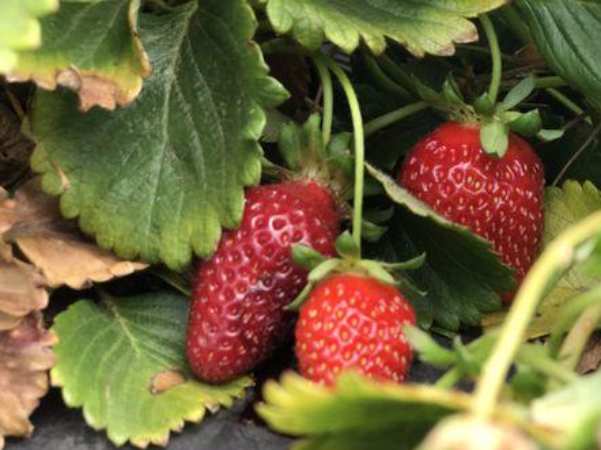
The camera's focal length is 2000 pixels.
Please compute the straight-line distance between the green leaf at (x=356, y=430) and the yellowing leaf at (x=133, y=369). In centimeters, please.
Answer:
11.6 centimetres
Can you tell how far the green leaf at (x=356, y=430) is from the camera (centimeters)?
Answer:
37.9 centimetres
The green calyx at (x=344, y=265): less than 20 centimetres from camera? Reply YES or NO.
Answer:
NO
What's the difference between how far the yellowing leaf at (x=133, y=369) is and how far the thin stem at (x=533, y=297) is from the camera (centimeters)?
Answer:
13.1 centimetres
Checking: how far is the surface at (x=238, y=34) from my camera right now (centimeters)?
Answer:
47.4 centimetres
